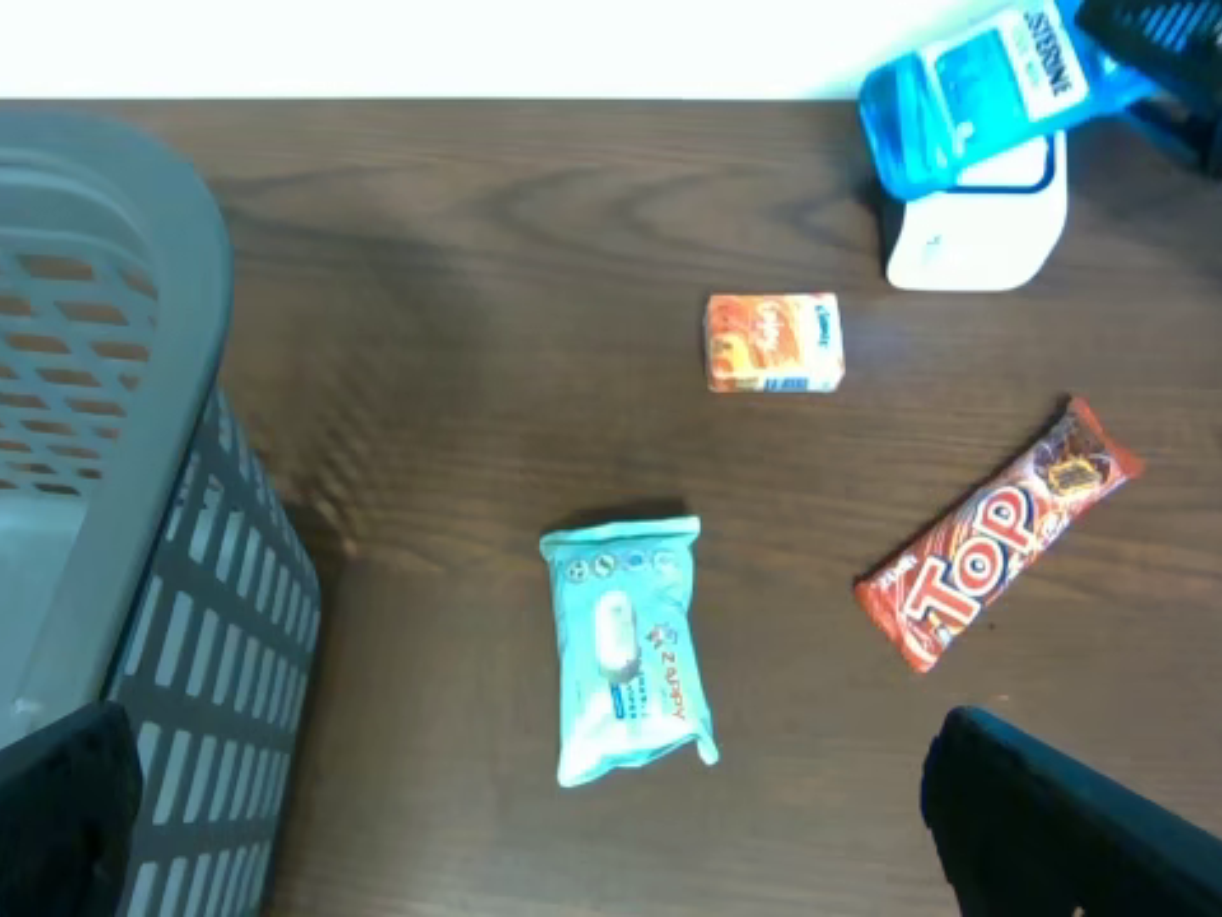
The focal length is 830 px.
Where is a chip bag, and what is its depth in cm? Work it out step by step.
Location: (635, 714)
Endpoints: (618, 522), (637, 766)
Apparent size = √((637 - 618)² + (766 - 522)²) = 245 px
Physical size ≈ 12.1 cm
Depth = focal length × physical size / apparent size = 830 × 12.1 / 245 = 41.0 cm
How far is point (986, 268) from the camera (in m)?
0.491
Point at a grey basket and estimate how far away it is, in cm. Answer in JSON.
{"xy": [1, 543], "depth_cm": 47.0}
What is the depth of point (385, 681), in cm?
43.8
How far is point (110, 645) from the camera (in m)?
0.170
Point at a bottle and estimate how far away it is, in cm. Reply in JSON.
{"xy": [996, 87], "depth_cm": 43.4}
